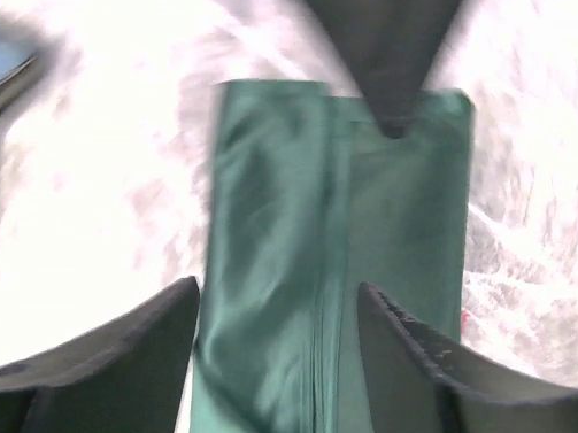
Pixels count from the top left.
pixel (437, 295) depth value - 26.4 cm.
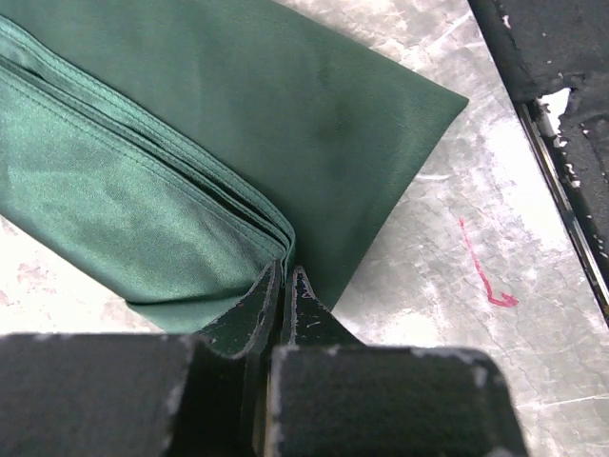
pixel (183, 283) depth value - 18.3 cm.
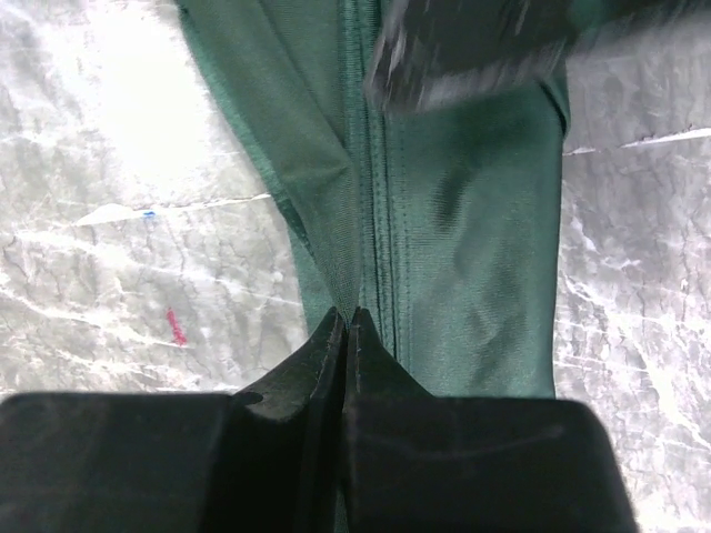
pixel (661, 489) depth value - 22.6 cm.
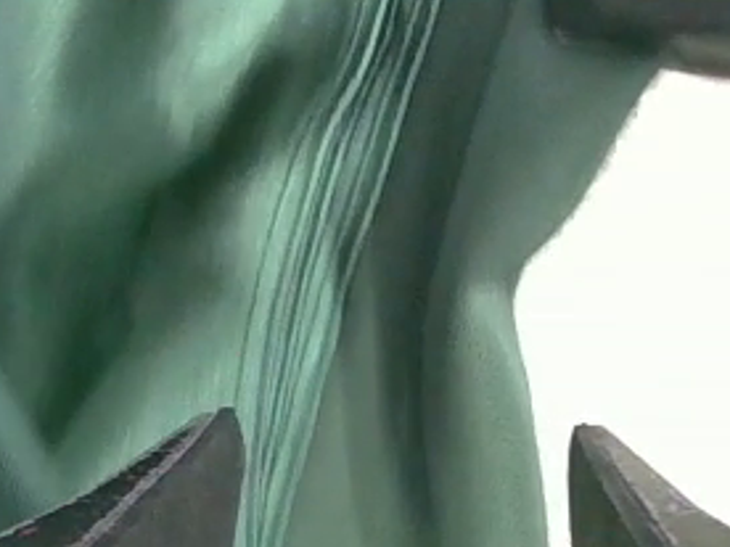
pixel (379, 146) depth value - 19.3 cm.
